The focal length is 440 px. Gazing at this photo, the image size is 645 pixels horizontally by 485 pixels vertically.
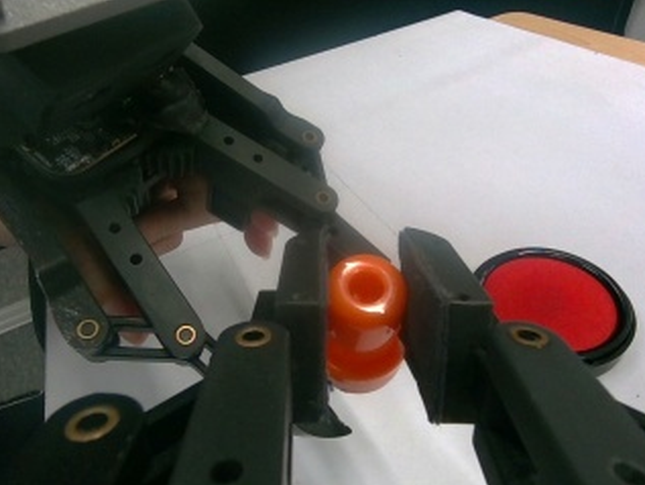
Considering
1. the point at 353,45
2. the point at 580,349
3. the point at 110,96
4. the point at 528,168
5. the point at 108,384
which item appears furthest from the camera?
the point at 353,45

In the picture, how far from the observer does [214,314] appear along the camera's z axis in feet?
0.771

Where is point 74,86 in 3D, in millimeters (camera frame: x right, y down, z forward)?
(-49, -31, 87)

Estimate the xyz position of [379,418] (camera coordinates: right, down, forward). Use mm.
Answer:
(23, 72, 180)

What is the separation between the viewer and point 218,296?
0.243 meters

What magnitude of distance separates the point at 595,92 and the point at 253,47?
37.3cm

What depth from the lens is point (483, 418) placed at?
71mm

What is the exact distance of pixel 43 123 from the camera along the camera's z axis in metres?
0.098

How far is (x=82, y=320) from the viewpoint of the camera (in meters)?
0.105

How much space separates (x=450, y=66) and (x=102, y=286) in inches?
15.93

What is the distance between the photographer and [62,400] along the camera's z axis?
8.13 inches

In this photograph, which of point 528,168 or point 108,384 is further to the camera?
point 528,168

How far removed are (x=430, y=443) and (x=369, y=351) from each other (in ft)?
0.322

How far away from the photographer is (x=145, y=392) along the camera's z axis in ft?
0.670

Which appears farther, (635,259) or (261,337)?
(635,259)

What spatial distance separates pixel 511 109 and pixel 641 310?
0.205 meters

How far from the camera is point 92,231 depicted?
110 millimetres

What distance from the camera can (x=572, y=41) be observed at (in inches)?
18.46

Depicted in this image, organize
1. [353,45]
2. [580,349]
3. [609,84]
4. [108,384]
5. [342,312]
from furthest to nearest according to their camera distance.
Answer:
[353,45] → [609,84] → [108,384] → [580,349] → [342,312]

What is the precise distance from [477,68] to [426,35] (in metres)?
0.103

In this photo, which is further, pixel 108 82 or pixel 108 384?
pixel 108 384

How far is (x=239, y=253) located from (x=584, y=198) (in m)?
0.210

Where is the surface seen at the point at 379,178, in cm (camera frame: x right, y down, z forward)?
(3.9, -4.4, 30.5)
